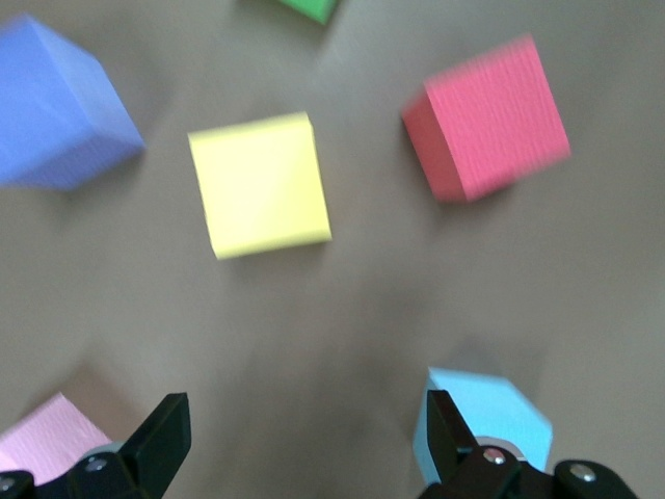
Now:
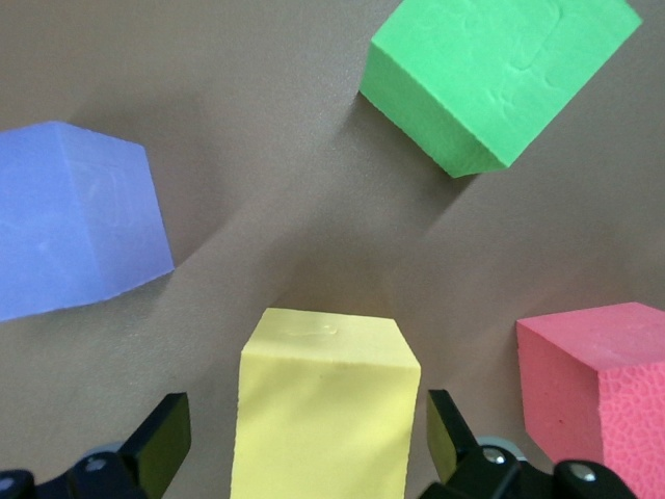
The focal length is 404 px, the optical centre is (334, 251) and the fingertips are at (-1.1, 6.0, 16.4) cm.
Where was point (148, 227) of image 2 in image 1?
[116, 110]
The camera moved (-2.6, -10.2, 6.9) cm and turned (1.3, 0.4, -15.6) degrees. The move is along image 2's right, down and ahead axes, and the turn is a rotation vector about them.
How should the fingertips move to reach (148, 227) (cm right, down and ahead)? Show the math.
In image 1: (116, 110)
Lens distortion: small
Without the rotation = (116, 110) rotated by (-1.3, -0.4, 15.6) degrees = (159, 66)
Shift in y = 66 − 227 = -161 px
Pixels from centre = 66 − 251 = -185 px
Depth = (focal length × move down − pixels from centre × move ahead) / shift = (404 × (-10.2) − (-185) × 6.9) / (-161) = (-4120.8 − (-1276.5)) / (-161) = -2844.3 / (-161) = 17.7 cm
Right of the camera = (x − centre x) × depth / focal length = (148 − 334) × 17.7 / 404 = -8.1 cm
Down from the camera = (y − centre y) × depth / focal length = (227 − 251) × 17.7 / 404 = -1.1 cm
From the fingertips = (right, down, depth) − fingertips = (-8.1, -1.1, 17.7) − (-1.1, 6.0, 16.4) = (-7.0, -7.1, 1.3) cm
Would the fingertips close on that exact spot? no
